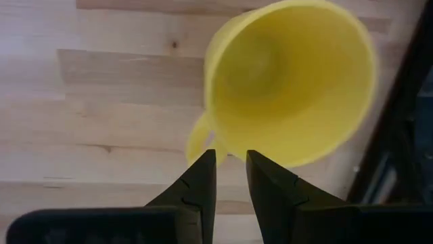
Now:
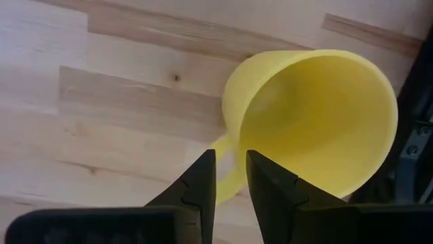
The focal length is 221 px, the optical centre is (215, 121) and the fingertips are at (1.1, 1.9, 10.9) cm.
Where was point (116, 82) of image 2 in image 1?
[116, 58]
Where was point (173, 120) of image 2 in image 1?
[177, 89]
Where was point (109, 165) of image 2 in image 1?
[121, 142]
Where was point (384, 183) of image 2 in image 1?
[403, 127]
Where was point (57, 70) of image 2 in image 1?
[56, 54]
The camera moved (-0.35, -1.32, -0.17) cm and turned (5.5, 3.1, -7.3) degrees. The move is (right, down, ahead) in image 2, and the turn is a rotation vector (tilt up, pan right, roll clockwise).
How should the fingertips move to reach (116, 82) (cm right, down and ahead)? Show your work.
In image 1: (116, 58)
Lens distortion: small
Corrected for the turn = (116, 58) rotated by (-5.5, -3.1, 7.3) degrees = (112, 66)
Disparity in y = 66 - 82 = -16 px
Pixels from centre = 66 - 121 = -55 px
Depth = (focal length * move down - pixels from centre * move ahead) / disparity = (221 * (-1.32) - (-55) * (-0.17)) / (-16) = (-291.72 - 9.35) / (-16) = -301.07 / (-16) = 18.8 cm
Right of the camera = (x - centre x) * depth / focal length = (116 - 215) * 18.8 / 221 = -8.4 cm
Down from the camera = (y - centre y) * depth / focal length = (82 - 121) * 18.8 / 221 = -3.3 cm
From the fingertips = (right, down, depth) - fingertips = (-8.4, -3.3, 18.8) - (1.1, 1.9, 10.9) = (-9.5, -5.2, 7.9) cm
Between the fingers? no
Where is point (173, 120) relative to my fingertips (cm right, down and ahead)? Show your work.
In image 1: (177, 89)
Lens distortion: small
Corrected for the turn = (177, 89) rotated by (-5.5, -3.1, 7.3) degrees = (168, 105)
Disparity in y = 105 - 120 = -15 px
Pixels from centre = 105 - 121 = -16 px
Depth = (focal length * move down - pixels from centre * move ahead) / disparity = (221 * (-1.32) - (-16) * (-0.17)) / (-15) = (-291.72 - 2.72) / (-15) = -294.44 / (-15) = 19.6 cm
Right of the camera = (x - centre x) * depth / focal length = (173 - 215) * 19.6 / 221 = -3.7 cm
Down from the camera = (y - centre y) * depth / focal length = (120 - 121) * 19.6 / 221 = -0.1 cm
From the fingertips = (right, down, depth) - fingertips = (-3.7, -0.1, 19.6) - (1.1, 1.9, 10.9) = (-4.8, -2.0, 8.7) cm
Between the fingers? no
